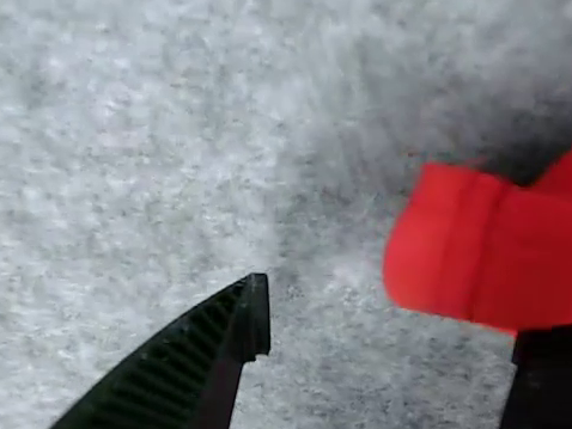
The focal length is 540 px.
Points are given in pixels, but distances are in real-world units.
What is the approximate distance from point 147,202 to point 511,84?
0.262 ft

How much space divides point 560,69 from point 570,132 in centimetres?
1.4

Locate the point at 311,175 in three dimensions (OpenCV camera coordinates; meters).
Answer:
(0.006, -0.009, 0.117)

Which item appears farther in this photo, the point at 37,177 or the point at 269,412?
the point at 269,412

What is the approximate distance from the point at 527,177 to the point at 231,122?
6.3cm

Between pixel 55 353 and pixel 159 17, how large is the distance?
0.097 m

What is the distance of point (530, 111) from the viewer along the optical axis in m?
0.107

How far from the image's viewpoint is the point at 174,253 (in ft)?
0.427

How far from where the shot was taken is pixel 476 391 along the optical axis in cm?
15.0

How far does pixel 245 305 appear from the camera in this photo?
12.0cm

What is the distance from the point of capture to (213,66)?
0.105 metres

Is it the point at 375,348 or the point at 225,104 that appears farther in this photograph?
the point at 375,348

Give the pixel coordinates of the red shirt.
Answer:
[566, 244]

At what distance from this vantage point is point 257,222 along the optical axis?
12.4 centimetres

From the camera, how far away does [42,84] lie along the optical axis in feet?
0.358

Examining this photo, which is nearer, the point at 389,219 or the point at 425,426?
the point at 389,219

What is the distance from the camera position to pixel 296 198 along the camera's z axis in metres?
0.120

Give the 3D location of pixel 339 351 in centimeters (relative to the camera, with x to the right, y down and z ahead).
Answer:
(1.4, 3.6, 14.4)
